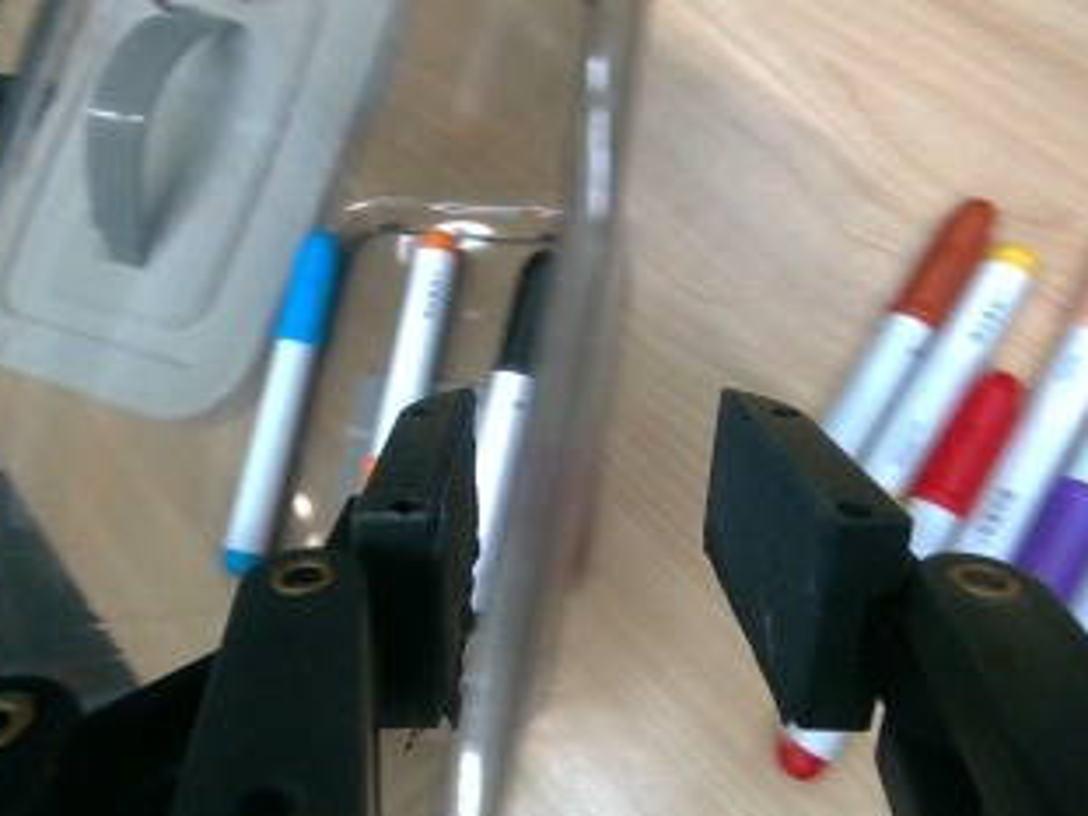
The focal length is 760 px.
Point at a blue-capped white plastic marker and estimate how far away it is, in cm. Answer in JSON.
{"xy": [302, 323], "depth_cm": 29.4}
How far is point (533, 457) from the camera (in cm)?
14.3
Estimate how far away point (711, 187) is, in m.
0.28
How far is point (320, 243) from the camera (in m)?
0.30
